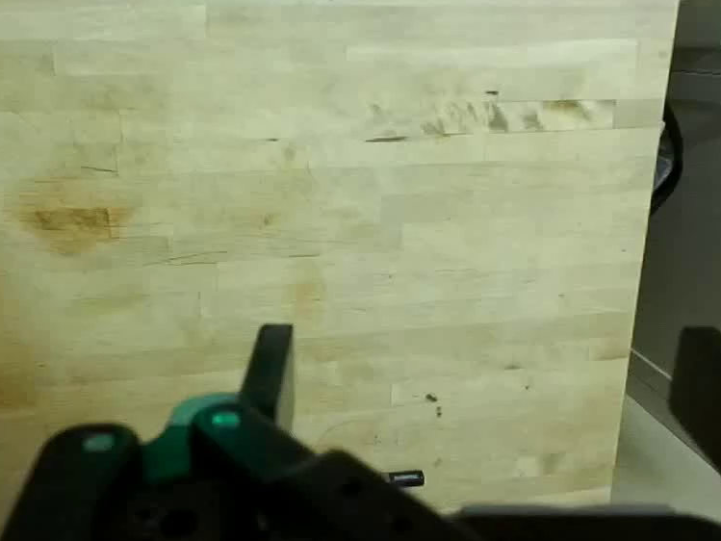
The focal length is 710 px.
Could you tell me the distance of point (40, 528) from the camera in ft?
0.29

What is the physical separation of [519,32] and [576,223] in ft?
0.54

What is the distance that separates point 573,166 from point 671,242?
27.55 inches

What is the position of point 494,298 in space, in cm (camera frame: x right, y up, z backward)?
(11.4, -2.4, -60.5)

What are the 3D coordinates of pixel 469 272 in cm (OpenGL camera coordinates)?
(9.1, -0.2, -59.3)

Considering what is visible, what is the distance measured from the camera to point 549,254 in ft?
1.98

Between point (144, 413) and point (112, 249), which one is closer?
point (112, 249)

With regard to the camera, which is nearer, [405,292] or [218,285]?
[218,285]

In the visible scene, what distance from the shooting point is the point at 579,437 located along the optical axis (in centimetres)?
67.1

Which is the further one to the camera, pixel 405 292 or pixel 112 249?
pixel 405 292

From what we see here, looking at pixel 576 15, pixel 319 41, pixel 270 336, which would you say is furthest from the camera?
pixel 576 15

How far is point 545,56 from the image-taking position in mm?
549

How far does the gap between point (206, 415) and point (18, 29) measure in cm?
44.3

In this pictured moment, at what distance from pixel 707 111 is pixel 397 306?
0.76 m

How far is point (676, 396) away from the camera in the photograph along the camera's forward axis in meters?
0.16

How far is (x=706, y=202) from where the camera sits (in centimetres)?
111.4

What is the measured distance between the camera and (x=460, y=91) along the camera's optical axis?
0.54m

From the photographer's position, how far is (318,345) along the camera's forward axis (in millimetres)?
583

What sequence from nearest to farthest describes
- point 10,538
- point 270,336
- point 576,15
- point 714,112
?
point 10,538, point 270,336, point 576,15, point 714,112

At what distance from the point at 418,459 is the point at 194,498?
0.55m

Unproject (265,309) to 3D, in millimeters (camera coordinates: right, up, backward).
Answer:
(-76, -31, -563)

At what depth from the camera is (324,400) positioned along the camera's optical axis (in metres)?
0.60

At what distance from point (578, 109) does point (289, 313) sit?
283 millimetres
